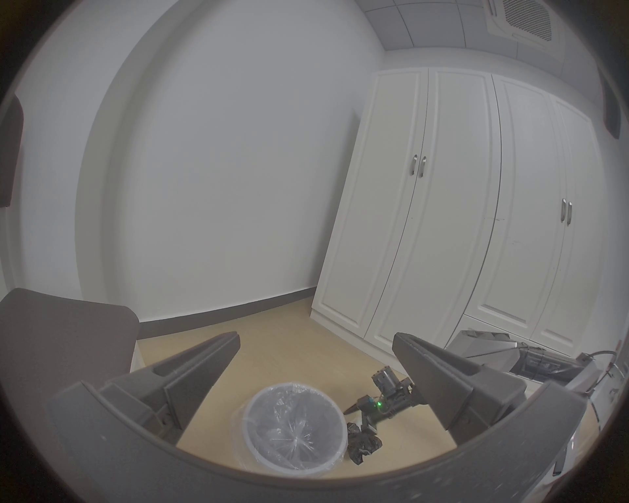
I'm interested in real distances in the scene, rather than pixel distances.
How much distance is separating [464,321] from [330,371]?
0.662 meters

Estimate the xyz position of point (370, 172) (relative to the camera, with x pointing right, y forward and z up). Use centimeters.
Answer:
(31.0, 86.1, 44.0)

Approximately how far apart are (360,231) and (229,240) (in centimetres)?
67.2

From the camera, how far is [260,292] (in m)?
0.990

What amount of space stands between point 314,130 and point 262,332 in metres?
1.204

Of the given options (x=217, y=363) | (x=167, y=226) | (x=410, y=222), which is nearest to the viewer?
(x=217, y=363)

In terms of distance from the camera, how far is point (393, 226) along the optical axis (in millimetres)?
795

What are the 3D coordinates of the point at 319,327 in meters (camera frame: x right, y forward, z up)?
(0.039, 1.050, -0.491)

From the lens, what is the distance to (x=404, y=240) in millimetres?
763

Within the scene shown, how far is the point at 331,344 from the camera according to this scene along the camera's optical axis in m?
0.903

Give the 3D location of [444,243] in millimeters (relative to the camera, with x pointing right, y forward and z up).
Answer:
(589, 649, 40)

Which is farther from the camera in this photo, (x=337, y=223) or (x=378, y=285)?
(x=337, y=223)

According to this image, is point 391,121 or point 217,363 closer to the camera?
point 217,363

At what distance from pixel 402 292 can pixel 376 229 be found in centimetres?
34.8

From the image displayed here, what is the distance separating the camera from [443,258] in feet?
2.142

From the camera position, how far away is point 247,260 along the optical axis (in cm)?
85.1

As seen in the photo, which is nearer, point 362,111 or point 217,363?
point 217,363

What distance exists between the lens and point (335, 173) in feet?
3.851

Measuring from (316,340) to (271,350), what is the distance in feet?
0.916

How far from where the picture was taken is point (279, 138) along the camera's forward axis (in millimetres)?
743

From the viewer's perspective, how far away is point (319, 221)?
1.206 meters

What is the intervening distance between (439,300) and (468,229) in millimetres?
345

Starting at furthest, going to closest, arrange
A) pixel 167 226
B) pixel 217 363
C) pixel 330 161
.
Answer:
1. pixel 330 161
2. pixel 167 226
3. pixel 217 363
